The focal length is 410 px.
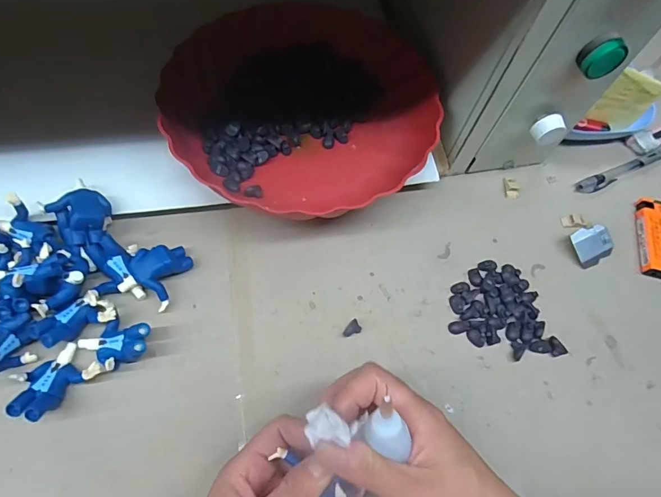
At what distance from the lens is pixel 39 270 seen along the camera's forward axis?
11.97 inches

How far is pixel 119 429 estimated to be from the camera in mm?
294

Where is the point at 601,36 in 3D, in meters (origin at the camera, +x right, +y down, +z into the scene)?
(0.190, -0.149, 0.298)

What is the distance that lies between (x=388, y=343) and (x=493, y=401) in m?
0.09

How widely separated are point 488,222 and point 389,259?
108mm

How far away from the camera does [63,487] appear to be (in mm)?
276

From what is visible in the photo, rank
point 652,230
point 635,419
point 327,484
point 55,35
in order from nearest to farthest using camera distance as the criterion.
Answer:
point 327,484
point 635,419
point 652,230
point 55,35

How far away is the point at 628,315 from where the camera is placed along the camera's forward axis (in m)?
0.38

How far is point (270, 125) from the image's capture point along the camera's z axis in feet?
1.30

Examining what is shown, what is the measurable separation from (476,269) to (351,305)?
0.12m

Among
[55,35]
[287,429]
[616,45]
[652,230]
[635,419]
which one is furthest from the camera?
[55,35]

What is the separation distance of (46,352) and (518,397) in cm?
36.9

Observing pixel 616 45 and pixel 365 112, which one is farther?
pixel 365 112

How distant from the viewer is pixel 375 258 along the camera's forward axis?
375 mm

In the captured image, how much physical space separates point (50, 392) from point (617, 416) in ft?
1.40

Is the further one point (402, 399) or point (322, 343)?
point (322, 343)

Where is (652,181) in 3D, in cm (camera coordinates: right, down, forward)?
(33.8, -7.1, 44.8)

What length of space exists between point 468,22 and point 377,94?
0.11 m

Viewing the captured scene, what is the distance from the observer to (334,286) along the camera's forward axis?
35.9 centimetres

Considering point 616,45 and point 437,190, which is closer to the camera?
point 616,45

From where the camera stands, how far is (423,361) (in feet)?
1.10

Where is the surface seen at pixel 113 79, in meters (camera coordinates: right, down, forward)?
(-0.305, -0.237, 0.569)

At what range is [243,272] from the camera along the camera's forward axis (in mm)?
355
